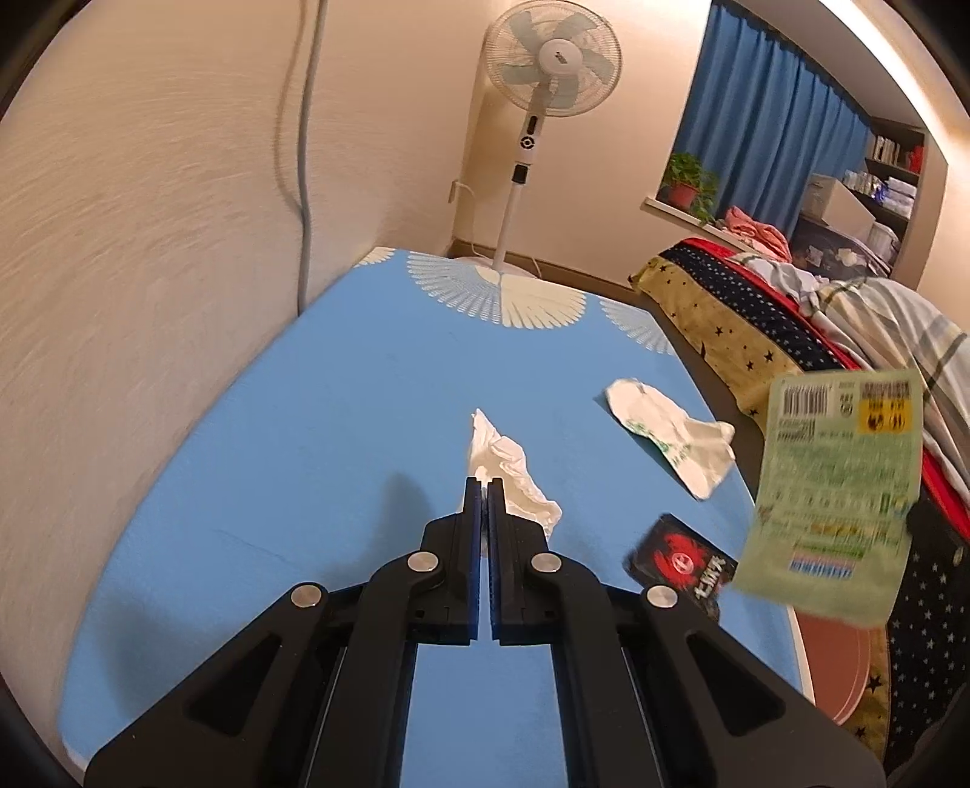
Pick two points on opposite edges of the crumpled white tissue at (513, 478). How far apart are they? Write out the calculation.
True span ≈ 5.2 cm
Endpoints: (471, 438), (558, 522)
Apparent span = √((558 − 471)² + (522 − 438)²) = 121 px
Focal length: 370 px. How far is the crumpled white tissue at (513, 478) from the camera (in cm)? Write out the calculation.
Distance from the camera = focal length × true span / apparent span = 370 × 5.2 / 121 = 15.9 cm
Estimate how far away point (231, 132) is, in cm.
14.9
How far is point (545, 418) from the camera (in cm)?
31.9
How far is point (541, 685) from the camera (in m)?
0.148
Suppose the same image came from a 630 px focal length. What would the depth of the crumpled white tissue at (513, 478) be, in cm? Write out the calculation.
Distance from the camera = focal length × true span / apparent span = 630 × 5.2 / 121 = 27.1 cm
